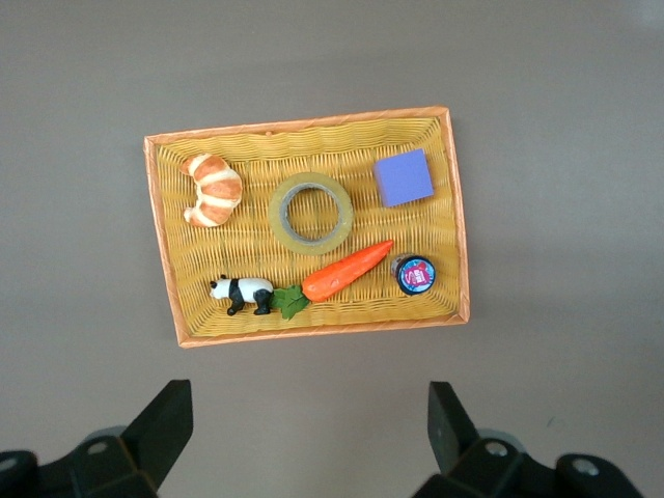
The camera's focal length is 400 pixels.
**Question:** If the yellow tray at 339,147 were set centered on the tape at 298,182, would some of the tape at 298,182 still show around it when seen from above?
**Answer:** No

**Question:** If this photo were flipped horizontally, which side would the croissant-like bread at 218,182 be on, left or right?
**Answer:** Right

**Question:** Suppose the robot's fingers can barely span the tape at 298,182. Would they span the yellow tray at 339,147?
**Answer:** No

